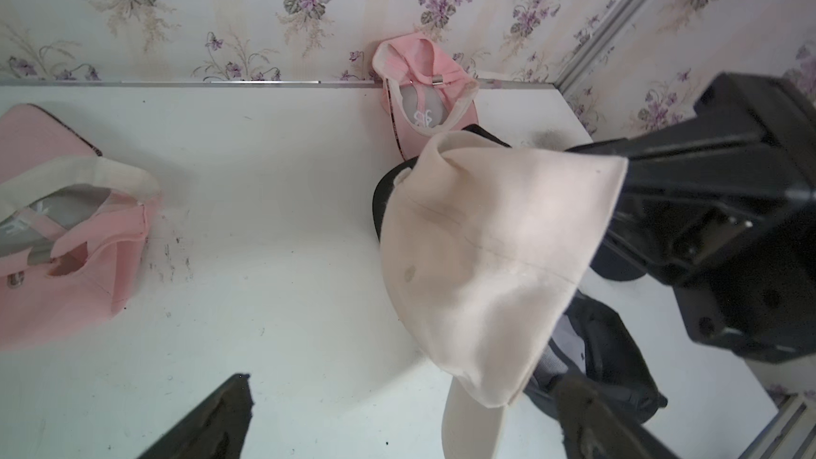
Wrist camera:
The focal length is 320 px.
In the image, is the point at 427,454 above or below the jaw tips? below
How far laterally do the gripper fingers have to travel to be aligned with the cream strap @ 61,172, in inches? left by 14.0 inches
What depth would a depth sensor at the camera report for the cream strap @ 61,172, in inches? ~12.8 inches
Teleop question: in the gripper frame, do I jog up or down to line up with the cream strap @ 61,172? down
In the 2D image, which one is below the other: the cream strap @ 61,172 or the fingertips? the fingertips
